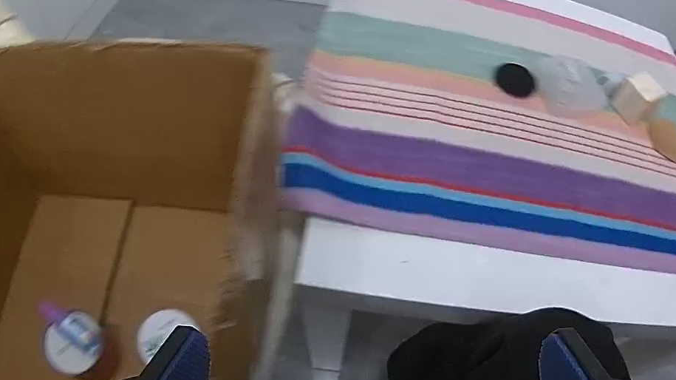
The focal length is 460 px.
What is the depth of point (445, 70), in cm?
52.5
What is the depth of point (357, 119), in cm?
47.2
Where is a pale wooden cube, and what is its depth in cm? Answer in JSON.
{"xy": [637, 95], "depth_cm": 49.1}
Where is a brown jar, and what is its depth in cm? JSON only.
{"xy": [77, 353], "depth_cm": 29.1}
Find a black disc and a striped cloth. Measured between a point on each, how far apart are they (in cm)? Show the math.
Black disc: pixel (514, 80), depth: about 52.4 cm
Striped cloth: pixel (524, 182), depth: about 45.7 cm
Gap across the image: about 13.1 cm
Depth gap = 52.4 - 45.7 = 6.7 cm
Total distance = sqrt(gap across the image^2 + depth gap^2) = sqrt(13.1^2 + 6.7^2) = 14.7 cm
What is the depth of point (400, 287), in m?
0.387
